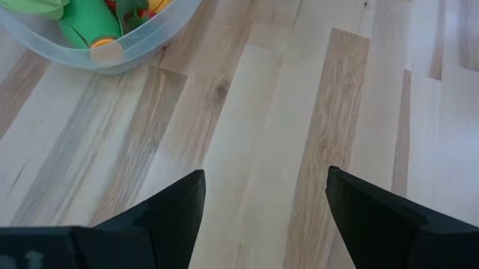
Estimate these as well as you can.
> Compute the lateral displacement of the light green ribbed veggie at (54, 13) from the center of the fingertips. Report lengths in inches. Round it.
Looks like 6 inches left.
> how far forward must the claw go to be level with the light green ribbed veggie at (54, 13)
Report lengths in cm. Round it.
Still 11 centimeters.
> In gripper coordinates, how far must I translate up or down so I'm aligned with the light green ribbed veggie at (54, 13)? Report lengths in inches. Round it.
You'd move 3 inches up.
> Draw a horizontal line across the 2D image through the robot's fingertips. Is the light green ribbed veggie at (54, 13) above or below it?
The light green ribbed veggie at (54, 13) appears above the robot's fingertips in the 2D image.
